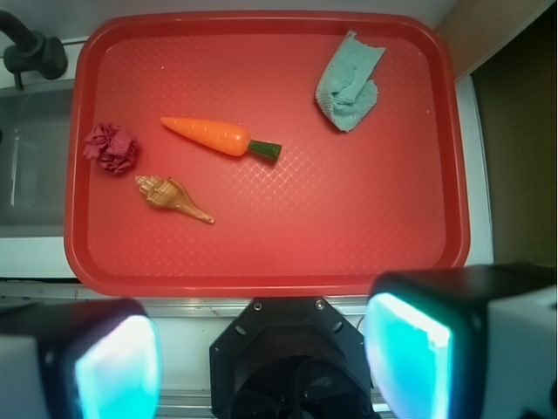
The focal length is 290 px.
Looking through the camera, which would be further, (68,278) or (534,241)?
(68,278)

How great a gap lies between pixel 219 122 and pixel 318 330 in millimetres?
214

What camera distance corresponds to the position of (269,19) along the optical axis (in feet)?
0.973

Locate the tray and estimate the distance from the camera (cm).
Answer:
(349, 219), 29.1 cm

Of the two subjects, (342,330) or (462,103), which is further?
(462,103)

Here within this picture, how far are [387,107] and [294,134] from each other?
10.6 cm

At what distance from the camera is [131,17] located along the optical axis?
0.966 ft

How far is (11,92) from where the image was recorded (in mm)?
302

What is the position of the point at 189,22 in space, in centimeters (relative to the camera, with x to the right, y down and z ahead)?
(-8.1, -20.5, 29.6)

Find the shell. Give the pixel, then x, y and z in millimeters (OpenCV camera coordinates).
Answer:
(170, 196), at (-88, -16, 266)

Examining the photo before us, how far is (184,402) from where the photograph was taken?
27.6cm

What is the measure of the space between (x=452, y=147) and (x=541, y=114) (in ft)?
0.275

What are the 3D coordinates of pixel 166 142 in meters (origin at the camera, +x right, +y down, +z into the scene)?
(-0.101, -0.073, 0.294)

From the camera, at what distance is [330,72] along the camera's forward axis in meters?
0.292

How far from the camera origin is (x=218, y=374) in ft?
0.847

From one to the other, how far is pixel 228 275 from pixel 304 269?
0.076 meters

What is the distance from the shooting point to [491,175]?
297 millimetres

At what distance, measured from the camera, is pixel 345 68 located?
291 millimetres
